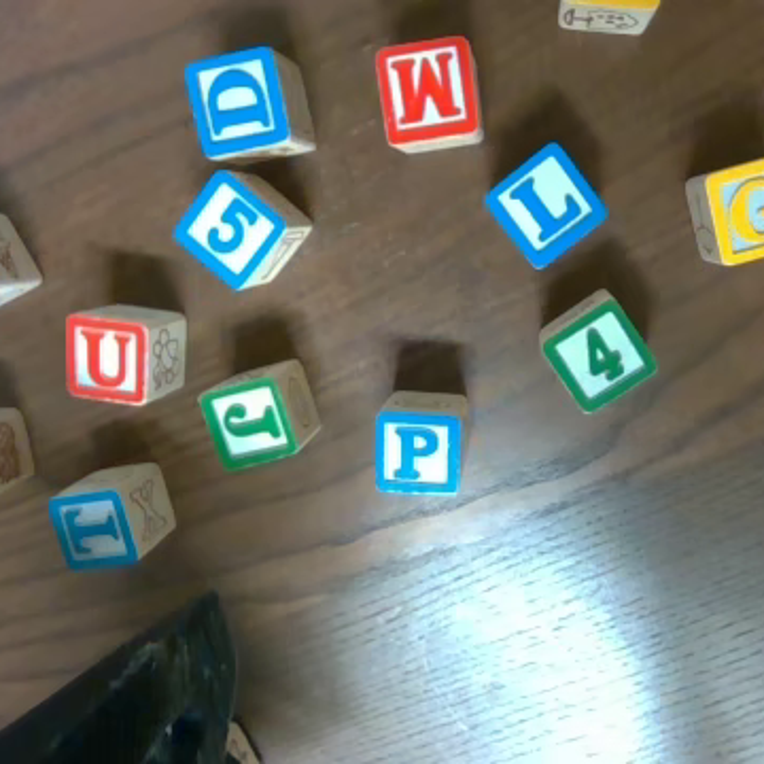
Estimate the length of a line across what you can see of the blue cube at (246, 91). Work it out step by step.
Actual span ≈ 3.3 cm
Opposite edges: (237, 54), (262, 157)
Apparent span = sqrt((262 - 237)^2 + (157 - 54)^2) = 106 px
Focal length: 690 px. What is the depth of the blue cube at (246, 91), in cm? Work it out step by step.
Distance = focal length * actual span / apparent span = 690 * 3.3 / 106 = 21.5 cm
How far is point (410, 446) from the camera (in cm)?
24.5
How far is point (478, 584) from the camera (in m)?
0.29
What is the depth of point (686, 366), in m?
0.26
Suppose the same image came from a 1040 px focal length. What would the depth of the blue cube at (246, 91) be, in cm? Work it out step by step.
Distance = focal length * actual span / apparent span = 1040 * 3.3 / 106 = 32.4 cm
